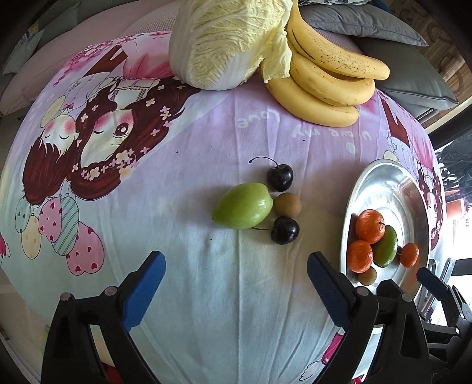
If the green fruit at (x=248, y=203) marks the destination, how far should the pink-and-lilac cartoon-print cloth at (x=123, y=157) travel left/right, up/down and forward/back as the camera sees it? No need to be exact.
=> 138 mm right, 52 mm down, 23 mm back
Does the green fruit at (x=248, y=203) come in narrower than 20 mm? (Y/N)
=> N
The green fruit at (x=248, y=203) is fixed in place; which horizontal direction should the steel bowl at (x=386, y=188) be shifted to reach it?
=> left
